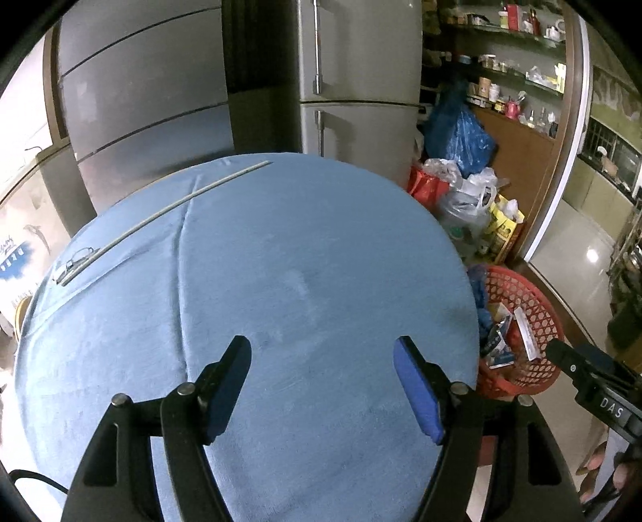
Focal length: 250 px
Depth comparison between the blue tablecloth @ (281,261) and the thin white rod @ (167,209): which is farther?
the thin white rod
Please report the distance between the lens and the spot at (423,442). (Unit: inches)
6.2 in
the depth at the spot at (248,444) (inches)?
6.4 in
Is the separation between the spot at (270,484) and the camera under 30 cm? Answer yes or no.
yes
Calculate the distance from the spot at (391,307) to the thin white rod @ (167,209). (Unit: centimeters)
46.0 cm
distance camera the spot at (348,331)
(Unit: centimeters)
23.7 cm
